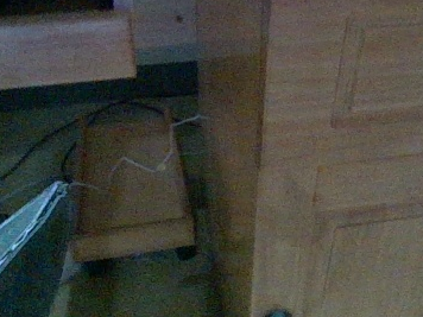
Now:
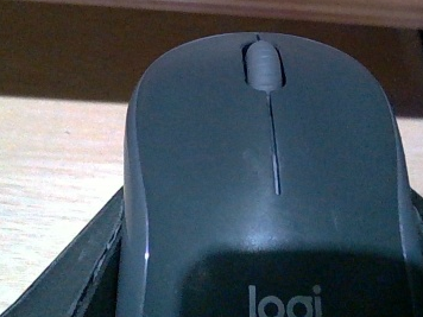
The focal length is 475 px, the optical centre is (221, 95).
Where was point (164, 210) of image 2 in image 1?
out of view
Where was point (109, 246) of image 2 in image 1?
on the gripper
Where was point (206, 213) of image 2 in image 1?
out of view
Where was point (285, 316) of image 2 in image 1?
out of view
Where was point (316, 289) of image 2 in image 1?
out of view
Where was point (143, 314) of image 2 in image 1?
out of view
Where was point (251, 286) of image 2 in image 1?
out of view
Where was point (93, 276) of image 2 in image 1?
on the gripper
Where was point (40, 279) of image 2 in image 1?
on the gripper
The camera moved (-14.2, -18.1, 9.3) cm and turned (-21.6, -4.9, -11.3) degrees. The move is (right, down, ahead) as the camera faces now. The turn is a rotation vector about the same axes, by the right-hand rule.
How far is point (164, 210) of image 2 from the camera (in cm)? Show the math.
In image 1: out of view, so can't triangulate
Estimated depth ≈ 7.8 cm
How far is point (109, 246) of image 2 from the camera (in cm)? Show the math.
In image 1: it moves with the camera, so can't triangulate
Estimated depth ≈ 7.6 cm
